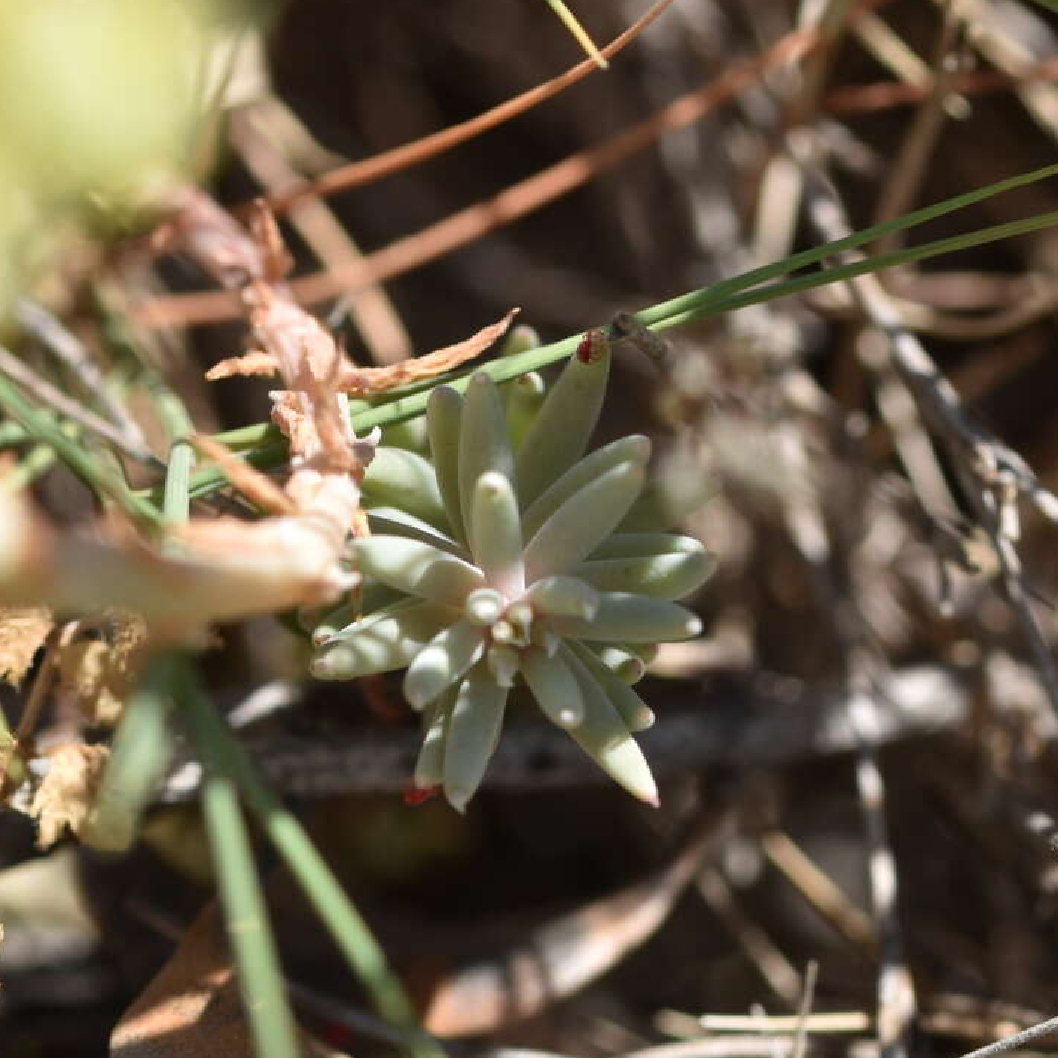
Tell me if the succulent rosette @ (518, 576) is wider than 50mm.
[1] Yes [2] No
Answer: 2
